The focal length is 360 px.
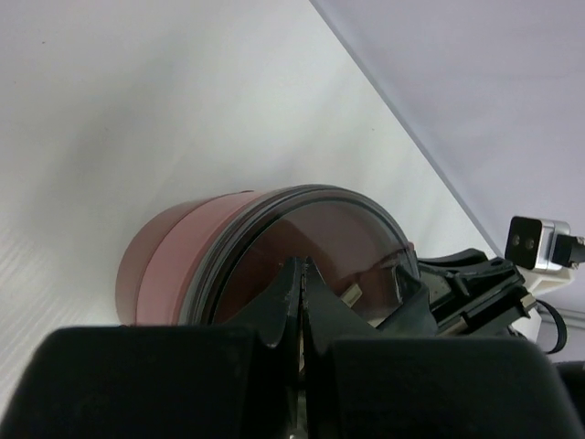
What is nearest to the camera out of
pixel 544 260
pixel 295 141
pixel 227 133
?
pixel 544 260

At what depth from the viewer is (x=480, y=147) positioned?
476 millimetres

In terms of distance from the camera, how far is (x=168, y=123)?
0.997 feet

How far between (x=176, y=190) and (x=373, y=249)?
0.617 feet

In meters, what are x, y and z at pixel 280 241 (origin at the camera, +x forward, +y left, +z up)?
(0.164, 0.008, -0.010)

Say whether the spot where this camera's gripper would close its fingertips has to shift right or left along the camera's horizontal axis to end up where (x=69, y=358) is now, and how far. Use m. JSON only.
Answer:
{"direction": "left", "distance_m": 0.022}

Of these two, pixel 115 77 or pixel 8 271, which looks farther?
pixel 115 77

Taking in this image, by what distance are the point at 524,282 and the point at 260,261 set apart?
0.196 metres

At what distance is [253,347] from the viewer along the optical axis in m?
0.039

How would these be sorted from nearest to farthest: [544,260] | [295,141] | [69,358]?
[69,358] → [544,260] → [295,141]

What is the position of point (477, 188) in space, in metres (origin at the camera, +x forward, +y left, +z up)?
(0.546, -0.278, 0.048)

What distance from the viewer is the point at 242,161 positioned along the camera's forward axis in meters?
0.345

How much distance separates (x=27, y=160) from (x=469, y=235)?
58.3cm

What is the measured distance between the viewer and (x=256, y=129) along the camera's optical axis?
353mm

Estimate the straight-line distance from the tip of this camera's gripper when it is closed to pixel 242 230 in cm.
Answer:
2.9

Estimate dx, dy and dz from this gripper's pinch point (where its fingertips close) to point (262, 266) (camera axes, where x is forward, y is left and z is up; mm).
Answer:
(10, 16, -2)

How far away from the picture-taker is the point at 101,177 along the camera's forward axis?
27.4 cm

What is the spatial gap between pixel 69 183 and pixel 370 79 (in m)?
0.364

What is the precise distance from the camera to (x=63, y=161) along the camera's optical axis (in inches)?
10.22

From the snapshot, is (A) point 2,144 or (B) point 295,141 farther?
(B) point 295,141

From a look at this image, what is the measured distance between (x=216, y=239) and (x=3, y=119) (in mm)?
198

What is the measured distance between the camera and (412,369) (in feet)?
0.102

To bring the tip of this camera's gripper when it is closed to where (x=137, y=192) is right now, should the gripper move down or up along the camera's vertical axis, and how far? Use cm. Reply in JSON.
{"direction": "up", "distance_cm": 4.2}

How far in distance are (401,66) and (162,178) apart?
1.017 ft

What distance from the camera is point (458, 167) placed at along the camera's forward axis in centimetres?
52.9

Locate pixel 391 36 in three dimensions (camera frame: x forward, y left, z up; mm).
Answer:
(400, -107, 208)
